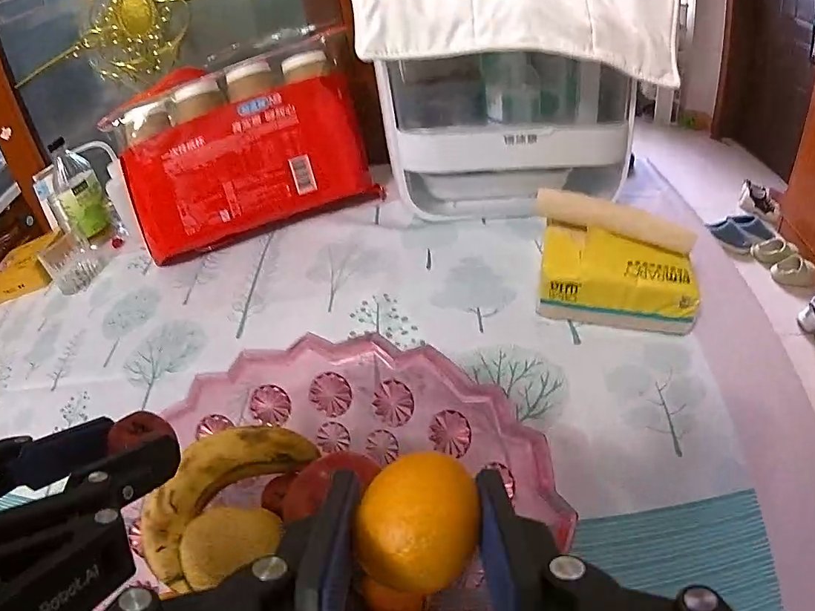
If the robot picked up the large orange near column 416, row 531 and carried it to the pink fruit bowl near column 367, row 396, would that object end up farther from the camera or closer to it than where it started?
farther

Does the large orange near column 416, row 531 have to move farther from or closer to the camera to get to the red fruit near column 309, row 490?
farther

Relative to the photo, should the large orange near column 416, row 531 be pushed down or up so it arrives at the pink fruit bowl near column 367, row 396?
up

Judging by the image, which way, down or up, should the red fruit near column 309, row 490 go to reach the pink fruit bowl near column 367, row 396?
up

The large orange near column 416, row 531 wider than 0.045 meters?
No

